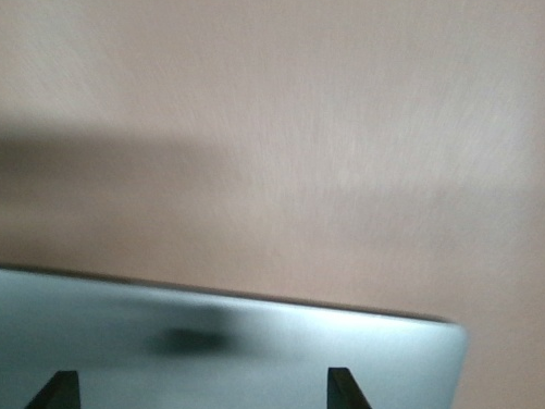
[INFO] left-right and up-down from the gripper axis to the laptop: left: 0.005 metres, down: 0.027 metres
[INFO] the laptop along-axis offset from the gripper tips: 0.052 metres
